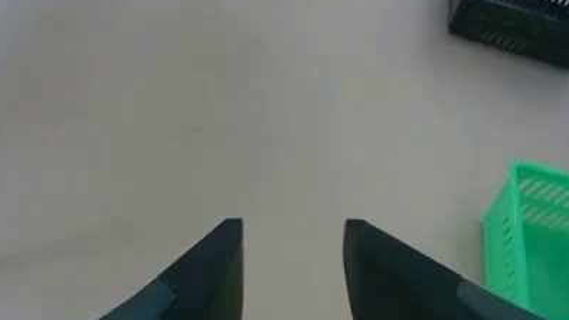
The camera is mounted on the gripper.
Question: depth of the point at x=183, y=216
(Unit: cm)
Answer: 29.6 centimeters

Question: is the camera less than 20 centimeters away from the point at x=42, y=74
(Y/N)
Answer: N

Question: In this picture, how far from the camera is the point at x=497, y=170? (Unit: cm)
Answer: 36.8 centimeters

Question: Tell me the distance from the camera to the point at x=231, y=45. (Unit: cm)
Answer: 37.6 centimeters

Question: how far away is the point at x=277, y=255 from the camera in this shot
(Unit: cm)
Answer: 29.7 centimeters

